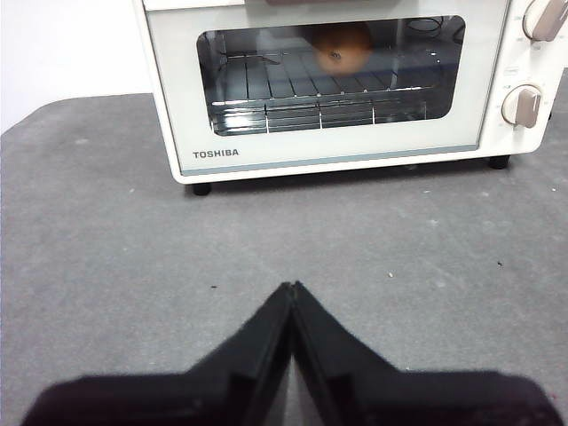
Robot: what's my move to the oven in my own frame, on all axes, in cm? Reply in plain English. My fingers reach the oven once I move 6.6 centimetres to the right, 3.2 centimetres up and 27.5 centimetres forward.
